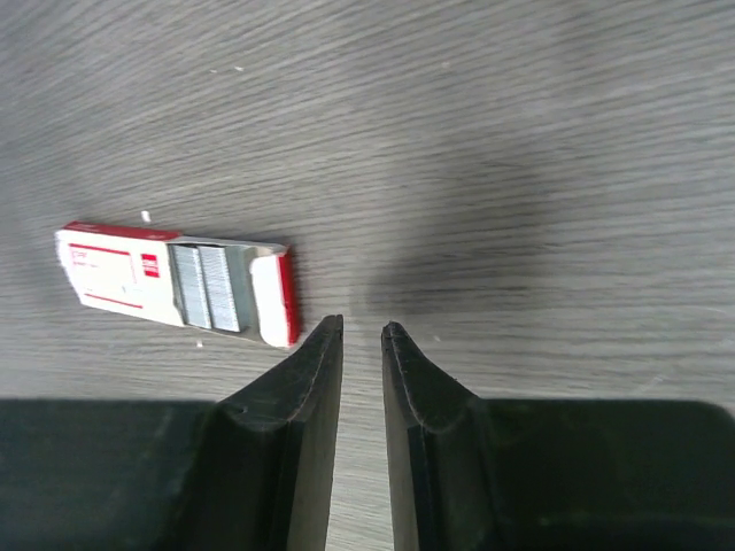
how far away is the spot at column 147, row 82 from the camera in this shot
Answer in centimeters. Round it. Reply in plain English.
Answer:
The distance between the lens and the spot at column 147, row 82 is 17 cm.
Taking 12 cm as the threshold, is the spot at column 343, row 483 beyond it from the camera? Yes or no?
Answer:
yes
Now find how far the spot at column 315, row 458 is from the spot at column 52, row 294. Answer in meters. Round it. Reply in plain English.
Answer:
The vector from the spot at column 52, row 294 to the spot at column 315, row 458 has a length of 0.24 m.
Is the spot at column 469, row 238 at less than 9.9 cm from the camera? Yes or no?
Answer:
no
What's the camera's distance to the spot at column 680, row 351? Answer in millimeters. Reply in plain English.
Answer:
The distance between the lens and the spot at column 680, row 351 is 121 mm.
